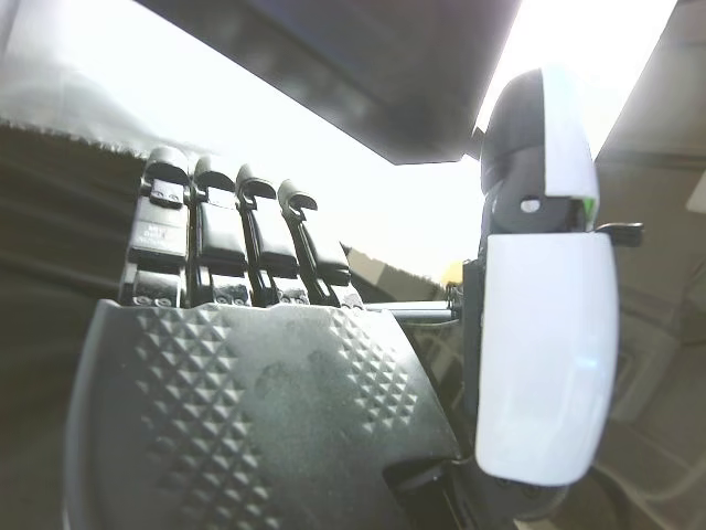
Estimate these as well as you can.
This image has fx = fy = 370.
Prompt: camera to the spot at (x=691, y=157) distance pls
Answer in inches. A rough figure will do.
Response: 62 in

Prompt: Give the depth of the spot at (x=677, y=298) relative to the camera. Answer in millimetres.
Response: 1516 mm

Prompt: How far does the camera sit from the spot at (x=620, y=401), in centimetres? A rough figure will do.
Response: 155 cm

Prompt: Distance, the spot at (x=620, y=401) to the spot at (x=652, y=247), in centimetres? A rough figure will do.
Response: 69 cm

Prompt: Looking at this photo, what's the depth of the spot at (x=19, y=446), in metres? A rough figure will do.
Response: 0.41 m

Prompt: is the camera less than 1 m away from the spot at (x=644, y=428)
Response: Nope

